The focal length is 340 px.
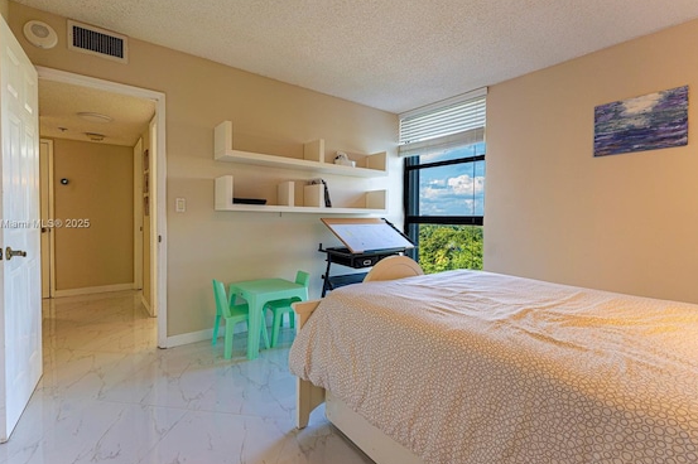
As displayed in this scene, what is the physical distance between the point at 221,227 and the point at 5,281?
1.55 m

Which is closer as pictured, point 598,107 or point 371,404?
point 371,404

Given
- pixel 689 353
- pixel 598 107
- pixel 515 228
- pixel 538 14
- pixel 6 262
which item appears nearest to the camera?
pixel 689 353

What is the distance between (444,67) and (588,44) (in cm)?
101

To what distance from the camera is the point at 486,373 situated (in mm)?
1056

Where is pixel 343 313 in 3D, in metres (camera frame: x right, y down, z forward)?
(-0.03, 0.37, 1.57)

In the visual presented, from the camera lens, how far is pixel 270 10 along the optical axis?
211 centimetres

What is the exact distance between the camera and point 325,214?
12.1ft

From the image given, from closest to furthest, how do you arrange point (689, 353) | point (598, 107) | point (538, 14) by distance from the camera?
point (689, 353) → point (538, 14) → point (598, 107)

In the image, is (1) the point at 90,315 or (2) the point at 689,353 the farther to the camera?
(1) the point at 90,315

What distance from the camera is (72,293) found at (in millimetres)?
4395

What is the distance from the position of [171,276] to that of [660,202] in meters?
3.67

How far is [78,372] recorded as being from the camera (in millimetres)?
2288

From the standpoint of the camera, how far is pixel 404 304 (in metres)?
1.51

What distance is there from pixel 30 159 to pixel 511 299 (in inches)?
113

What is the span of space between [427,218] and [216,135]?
253cm

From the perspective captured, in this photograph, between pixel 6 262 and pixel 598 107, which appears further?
pixel 598 107

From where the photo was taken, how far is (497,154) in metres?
3.34

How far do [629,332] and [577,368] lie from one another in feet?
1.61

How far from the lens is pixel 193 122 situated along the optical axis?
2.78 meters

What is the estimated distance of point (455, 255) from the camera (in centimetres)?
391

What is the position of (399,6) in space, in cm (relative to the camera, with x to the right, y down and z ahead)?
(31, -140, 210)

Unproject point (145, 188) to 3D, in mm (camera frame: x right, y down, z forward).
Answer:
(-2489, -533, 4015)
